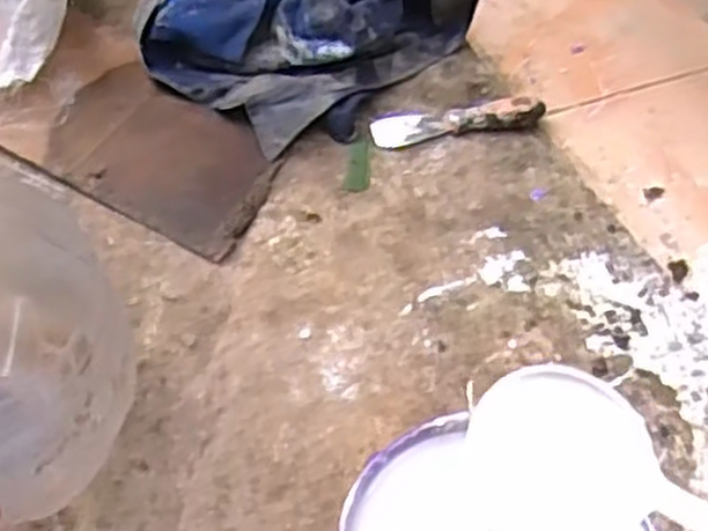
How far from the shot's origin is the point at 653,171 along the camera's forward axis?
3.309 feet

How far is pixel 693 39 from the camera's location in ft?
3.908

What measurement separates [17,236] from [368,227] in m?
0.349

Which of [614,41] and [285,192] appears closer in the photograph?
[285,192]

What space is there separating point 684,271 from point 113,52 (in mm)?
683

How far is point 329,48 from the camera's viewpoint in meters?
1.006

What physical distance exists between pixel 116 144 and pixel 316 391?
0.376 m

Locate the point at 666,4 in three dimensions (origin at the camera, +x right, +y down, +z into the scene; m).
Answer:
(0.428, -0.358, 1.235)

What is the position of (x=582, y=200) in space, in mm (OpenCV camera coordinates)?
(245, -70, 972)

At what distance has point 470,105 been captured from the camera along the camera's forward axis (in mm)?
1034

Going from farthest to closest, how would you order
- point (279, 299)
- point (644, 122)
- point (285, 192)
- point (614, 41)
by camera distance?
point (614, 41), point (644, 122), point (285, 192), point (279, 299)

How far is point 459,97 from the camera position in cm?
106.0

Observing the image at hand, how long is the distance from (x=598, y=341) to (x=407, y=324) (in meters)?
0.180

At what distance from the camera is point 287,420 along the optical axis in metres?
0.776

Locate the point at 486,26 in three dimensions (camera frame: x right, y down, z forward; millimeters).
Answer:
(170, -308, 1155)

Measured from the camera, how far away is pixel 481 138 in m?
1.023

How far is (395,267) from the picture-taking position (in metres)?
0.897

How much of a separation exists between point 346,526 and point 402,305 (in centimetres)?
36.0

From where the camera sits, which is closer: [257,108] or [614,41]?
[257,108]

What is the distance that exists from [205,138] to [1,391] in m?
0.357

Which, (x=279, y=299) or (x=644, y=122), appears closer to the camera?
(x=279, y=299)

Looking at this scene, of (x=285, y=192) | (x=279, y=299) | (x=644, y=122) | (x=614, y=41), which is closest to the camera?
(x=279, y=299)

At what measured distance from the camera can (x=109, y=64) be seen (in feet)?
3.408
